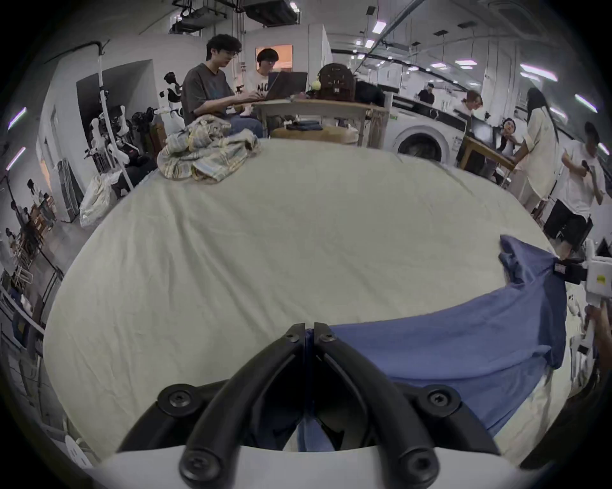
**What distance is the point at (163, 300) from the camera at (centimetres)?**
~20.5 cm

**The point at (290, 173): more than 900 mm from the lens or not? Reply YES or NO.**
NO

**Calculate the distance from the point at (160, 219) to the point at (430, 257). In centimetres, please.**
~55.7 cm

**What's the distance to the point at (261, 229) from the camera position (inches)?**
~12.2 in

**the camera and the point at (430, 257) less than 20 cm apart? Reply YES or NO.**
NO

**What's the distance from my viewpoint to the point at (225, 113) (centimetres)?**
~101.1 cm

